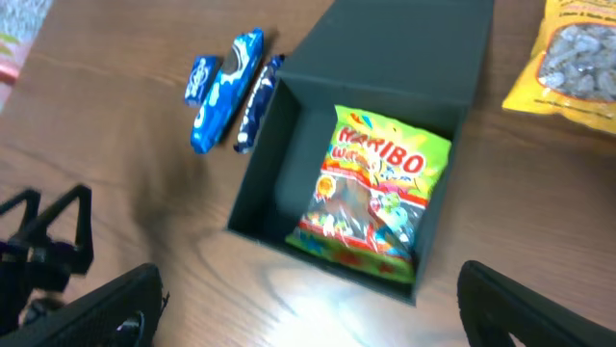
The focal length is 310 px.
Query: Picture-wise, does getting the dark lid to the blue packet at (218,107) require moving it down or up?
Result: Down
Query: Which side of the image would the dark lid move toward on its way to the yellow snack bag at (565,85), the left or the right?
Result: Right
Query: Quick one: is the gripper right or left of the blue packet in the frame?
Result: Right
